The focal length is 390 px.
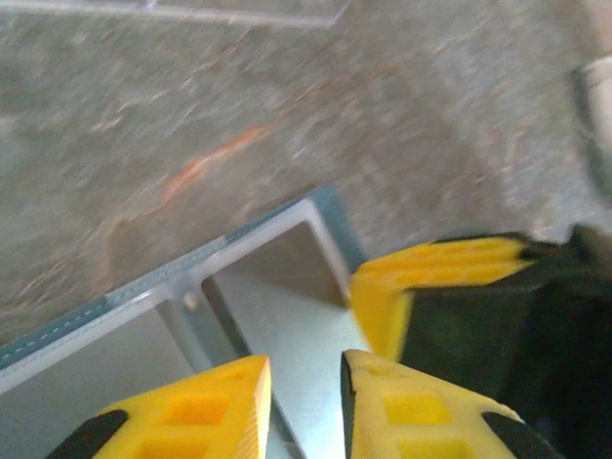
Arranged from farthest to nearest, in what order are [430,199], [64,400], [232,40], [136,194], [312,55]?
[430,199] → [312,55] → [232,40] → [136,194] → [64,400]

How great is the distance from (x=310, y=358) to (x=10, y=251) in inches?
4.28

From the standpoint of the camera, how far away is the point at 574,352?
0.356 feet

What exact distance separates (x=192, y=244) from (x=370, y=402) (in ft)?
0.297

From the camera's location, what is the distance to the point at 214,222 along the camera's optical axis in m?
0.144

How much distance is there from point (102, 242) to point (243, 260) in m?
0.049

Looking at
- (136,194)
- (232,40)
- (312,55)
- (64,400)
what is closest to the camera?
(64,400)

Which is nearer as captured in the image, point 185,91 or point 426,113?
point 185,91

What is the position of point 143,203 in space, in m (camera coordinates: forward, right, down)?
(0.130, -0.055, -0.009)

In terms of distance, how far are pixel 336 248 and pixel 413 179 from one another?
2.84 inches

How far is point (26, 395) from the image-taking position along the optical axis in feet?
0.336

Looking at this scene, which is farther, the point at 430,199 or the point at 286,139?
the point at 430,199

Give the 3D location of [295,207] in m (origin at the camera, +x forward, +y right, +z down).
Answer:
(0.166, -0.005, -0.009)

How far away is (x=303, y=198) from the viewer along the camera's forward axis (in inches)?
6.67

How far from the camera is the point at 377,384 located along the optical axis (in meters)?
0.074

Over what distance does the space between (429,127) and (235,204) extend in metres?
0.143

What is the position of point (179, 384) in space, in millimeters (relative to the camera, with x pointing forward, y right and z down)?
(74, -25, 30)

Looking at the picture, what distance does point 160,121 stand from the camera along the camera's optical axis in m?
0.139

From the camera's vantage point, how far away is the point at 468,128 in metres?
0.260

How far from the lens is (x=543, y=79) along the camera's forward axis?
353 millimetres

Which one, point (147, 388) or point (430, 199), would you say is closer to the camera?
point (147, 388)

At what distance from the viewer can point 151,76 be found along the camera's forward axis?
14.1 cm
